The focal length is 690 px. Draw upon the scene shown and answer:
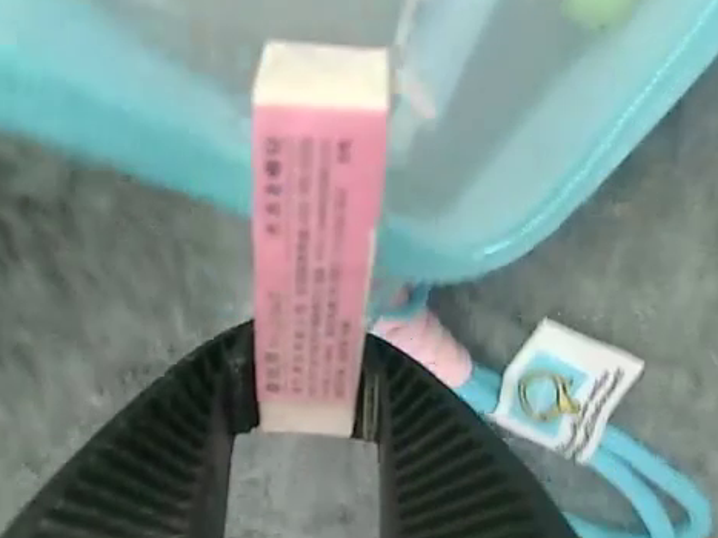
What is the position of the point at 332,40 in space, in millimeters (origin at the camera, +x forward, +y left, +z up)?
(134, 5, 45)

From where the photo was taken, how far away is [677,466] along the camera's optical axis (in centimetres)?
18.4

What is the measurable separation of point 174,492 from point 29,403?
105 millimetres

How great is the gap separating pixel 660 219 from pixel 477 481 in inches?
3.38

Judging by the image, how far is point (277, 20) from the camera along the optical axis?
132 mm

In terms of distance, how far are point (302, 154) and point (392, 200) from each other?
6.5cm

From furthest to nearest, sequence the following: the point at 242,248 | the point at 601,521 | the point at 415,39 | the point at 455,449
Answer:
the point at 601,521 → the point at 242,248 → the point at 415,39 → the point at 455,449

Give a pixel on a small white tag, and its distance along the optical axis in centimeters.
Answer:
[555,386], 16.9 centimeters

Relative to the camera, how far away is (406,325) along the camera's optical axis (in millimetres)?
161

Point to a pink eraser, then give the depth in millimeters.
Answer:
(320, 243), 92 millimeters

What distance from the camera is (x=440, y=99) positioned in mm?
139

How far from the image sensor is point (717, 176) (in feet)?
0.48

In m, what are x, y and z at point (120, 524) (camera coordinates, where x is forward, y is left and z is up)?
(0.080, 0.027, -0.029)

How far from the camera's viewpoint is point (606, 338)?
0.542ft

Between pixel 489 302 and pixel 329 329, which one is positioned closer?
pixel 329 329

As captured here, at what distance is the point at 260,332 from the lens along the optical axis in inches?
4.11

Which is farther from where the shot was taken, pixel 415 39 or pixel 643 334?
pixel 643 334

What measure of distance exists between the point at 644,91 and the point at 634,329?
5.7 centimetres

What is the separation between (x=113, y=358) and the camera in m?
0.17
